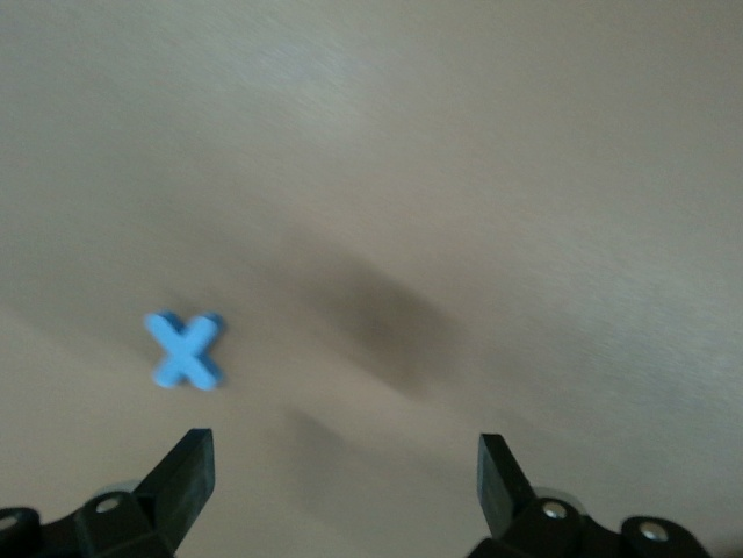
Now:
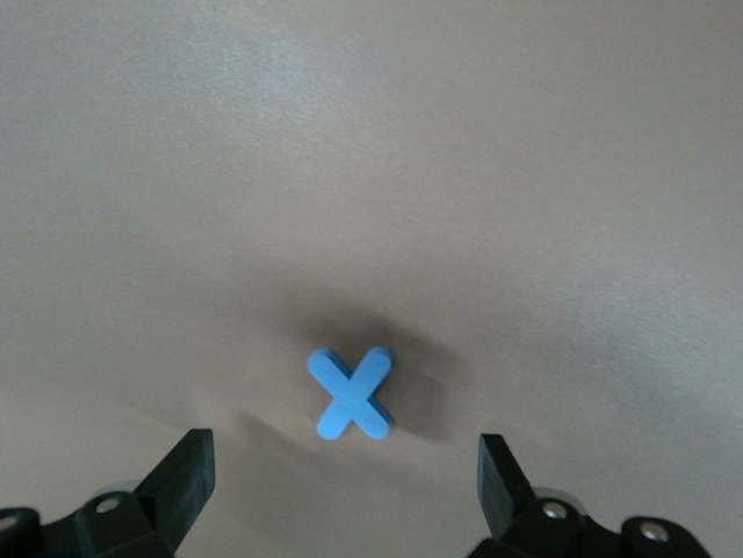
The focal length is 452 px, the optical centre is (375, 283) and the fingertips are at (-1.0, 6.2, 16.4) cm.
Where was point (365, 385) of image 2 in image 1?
[194, 343]
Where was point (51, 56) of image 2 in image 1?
out of view
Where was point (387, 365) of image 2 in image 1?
[212, 328]
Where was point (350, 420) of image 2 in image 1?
[179, 372]
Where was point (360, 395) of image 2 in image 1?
[189, 352]
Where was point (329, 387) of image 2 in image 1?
[161, 343]
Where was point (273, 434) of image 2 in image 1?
[121, 380]
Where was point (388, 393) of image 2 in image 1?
[220, 353]
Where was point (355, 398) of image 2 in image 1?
[184, 353]
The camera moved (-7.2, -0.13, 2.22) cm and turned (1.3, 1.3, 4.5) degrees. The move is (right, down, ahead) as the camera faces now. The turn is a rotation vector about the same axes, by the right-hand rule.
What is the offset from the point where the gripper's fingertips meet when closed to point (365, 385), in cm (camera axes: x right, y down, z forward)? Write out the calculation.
In image 1: (194, 343)
Lens distortion: small
With the camera's turn undone = (194, 343) rotated by (-1.3, -1.3, -4.5) degrees = (187, 369)
Shift in x = 187 − 365 = -178 px
Pixels from centre = 187 − 375 = -188 px
Depth = (focal length × move right − pixels from centre × move ahead) ÷ shift = (452 × (-7.2) − (-188) × 2.22) ÷ (-178) = (-3254.4 − (-417.36)) ÷ (-178) = -2837.04 ÷ (-178) = 15.9 cm
Right of the camera = (x − centre x) × depth ÷ focal length = (365 − 375) × 15.9 ÷ 452 = -0.4 cm
Down from the camera = (y − centre y) × depth ÷ focal length = (385 − 283) × 15.9 ÷ 452 = 3.6 cm
Offset = (right, down, depth) − fingertips = (-0.4, 3.6, 15.9) − (-1.0, 6.2, 16.4) = (0.6, -2.6, -0.5) cm
Would closing now pinch that exact spot? no
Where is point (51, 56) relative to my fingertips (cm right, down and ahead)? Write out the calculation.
In image 1: out of view, so can't triangulate
Depth ≈ 14.8 cm
Right of the camera = (x − centre x) × depth ÷ focal length = (51 − 375) × 14.8 ÷ 452 = -10.6 cm
Down from the camera = (y − centre y) × depth ÷ focal length = (56 − 283) × 14.8 ÷ 452 = -7.4 cm
Offset = (right, down, depth) − fingertips = (-10.6, -7.4, 14.8) − (-1.0, 6.2, 16.4) = (-9.6, -13.6, -1.6) cm
Would closing now pinch that exact spot? no
